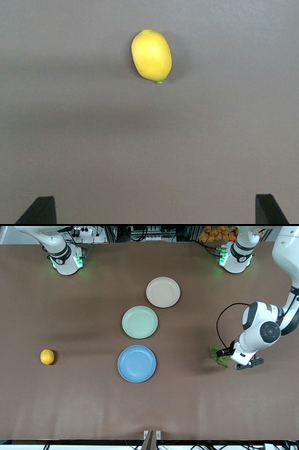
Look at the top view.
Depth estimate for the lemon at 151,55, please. Seen from the camera, the lemon at 151,55 lies at a depth of 53.4 cm.
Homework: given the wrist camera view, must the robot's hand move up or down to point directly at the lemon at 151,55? For pointing at the lemon at 151,55, the required shift in the wrist image is up.
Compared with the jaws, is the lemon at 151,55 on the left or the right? For alignment with the lemon at 151,55, the direction of travel is left.
